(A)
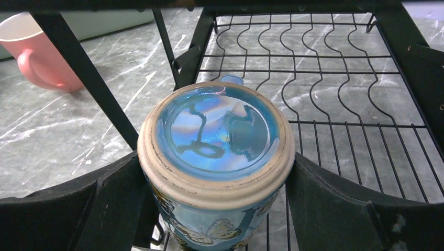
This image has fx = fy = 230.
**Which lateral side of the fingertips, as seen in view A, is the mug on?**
left

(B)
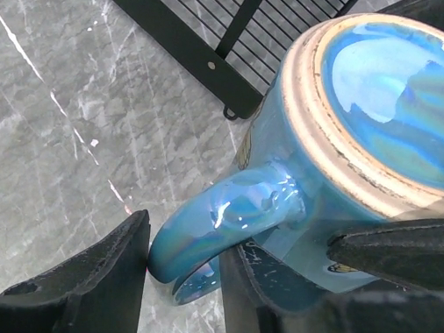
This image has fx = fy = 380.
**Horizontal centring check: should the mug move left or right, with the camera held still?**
left

